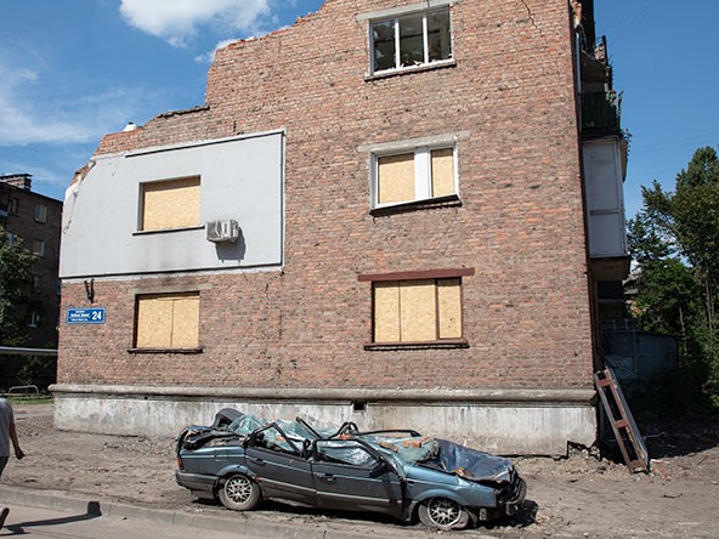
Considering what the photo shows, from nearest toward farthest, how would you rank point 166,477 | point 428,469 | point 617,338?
1. point 428,469
2. point 166,477
3. point 617,338

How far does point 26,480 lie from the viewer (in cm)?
1004

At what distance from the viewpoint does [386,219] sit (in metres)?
14.1

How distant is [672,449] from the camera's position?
49.7 feet

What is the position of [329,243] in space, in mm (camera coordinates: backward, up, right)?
(-14368, 556, -640)

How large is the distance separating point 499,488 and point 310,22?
37.3ft

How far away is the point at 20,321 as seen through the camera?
39159mm

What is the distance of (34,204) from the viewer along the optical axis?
48896 mm

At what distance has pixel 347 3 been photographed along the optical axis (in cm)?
1517

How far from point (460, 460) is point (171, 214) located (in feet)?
33.1

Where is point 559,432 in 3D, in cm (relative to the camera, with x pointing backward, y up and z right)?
(-1228, -292, 356)

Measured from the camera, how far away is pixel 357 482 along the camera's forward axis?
833 cm

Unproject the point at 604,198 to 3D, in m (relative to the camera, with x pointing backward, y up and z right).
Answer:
(-14.59, 1.51, 5.17)

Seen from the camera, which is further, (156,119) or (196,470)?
(156,119)

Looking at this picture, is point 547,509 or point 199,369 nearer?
point 547,509

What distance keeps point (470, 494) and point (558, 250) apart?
6.19 metres

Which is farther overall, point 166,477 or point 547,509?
point 166,477

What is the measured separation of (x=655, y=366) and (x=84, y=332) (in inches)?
771

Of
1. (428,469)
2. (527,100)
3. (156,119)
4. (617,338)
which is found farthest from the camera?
(617,338)

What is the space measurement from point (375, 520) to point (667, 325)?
30769 millimetres

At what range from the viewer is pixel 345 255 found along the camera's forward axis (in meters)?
14.2

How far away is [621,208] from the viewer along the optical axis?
567 inches

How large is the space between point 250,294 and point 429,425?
4.79 metres
